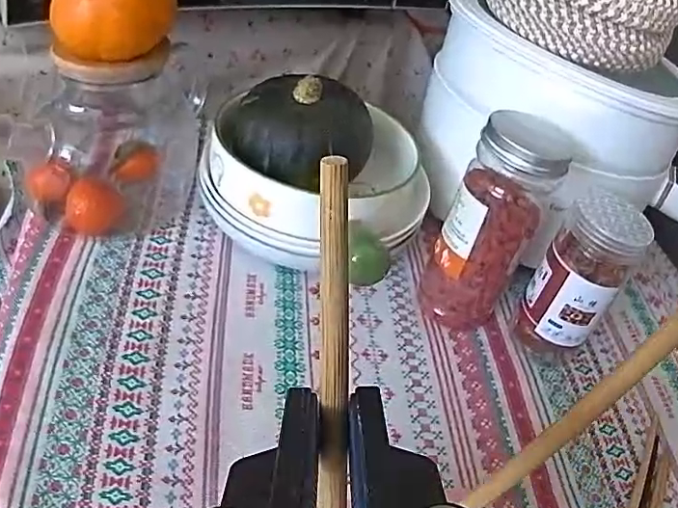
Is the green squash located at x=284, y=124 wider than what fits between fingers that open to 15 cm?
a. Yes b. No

b

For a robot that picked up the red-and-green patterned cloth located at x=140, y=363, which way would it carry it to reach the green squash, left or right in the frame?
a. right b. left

a

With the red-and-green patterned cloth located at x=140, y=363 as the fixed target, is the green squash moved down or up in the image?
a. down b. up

a

